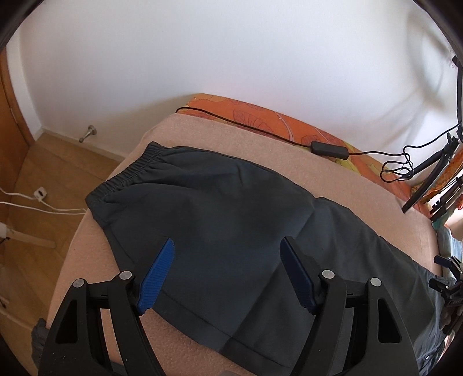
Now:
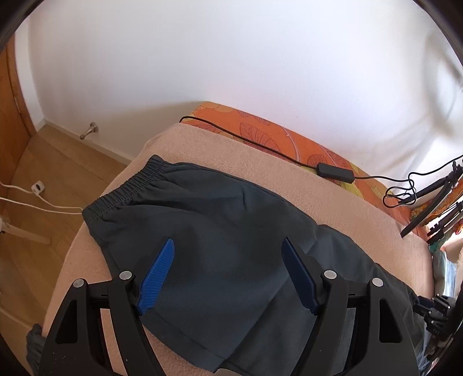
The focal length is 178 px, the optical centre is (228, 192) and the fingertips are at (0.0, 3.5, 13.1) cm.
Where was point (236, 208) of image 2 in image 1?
[232, 183]
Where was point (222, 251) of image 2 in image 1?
[221, 222]
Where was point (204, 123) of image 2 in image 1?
[199, 112]
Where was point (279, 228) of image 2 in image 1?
[275, 200]
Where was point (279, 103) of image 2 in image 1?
[269, 89]
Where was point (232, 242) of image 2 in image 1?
[230, 214]
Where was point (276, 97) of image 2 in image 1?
[266, 83]
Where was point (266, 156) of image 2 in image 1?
[260, 138]
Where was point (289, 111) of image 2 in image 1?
[279, 96]
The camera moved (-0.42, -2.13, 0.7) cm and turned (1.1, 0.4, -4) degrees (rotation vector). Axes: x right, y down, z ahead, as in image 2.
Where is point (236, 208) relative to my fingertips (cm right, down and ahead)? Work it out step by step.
In image 1: (232, 183)
Lens distortion: small
With the camera's turn undone = (232, 183) rotated by (-1.1, -0.4, 4) degrees = (231, 187)
Shift in y = 187 - 208 = -21 px
Pixels from centre = 187 - 192 = -5 px
Depth = (focal length × move down - pixels from centre × move ahead) / shift = (178 × (-2.13) - (-5) × 0.7) / (-21) = (-379.14 - (-3.5)) / (-21) = -375.64 / (-21) = 17.9 cm
Right of the camera = (x - centre x) × depth / focal length = (236 - 228) × 17.9 / 178 = 0.8 cm
Down from the camera = (y - centre y) × depth / focal length = (208 - 192) × 17.9 / 178 = 1.6 cm
From the fingertips = (right, down, depth) - fingertips = (0.8, 1.6, 17.9) - (0.0, 3.5, 13.1) = (0.8, -1.9, 4.8) cm
Between the fingers? no
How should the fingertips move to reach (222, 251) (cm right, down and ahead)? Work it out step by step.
In image 1: (221, 222)
Lens distortion: too large to triangulate
Depth by eye ≈ 14.3 cm
Right of the camera ≈ -0.5 cm
Down from the camera ≈ 4.9 cm
From the fingertips = (right, down, depth) - fingertips = (-0.5, 4.9, 14.3) - (0.0, 3.5, 13.1) = (-0.5, 1.4, 1.2) cm
Between the fingers? maybe
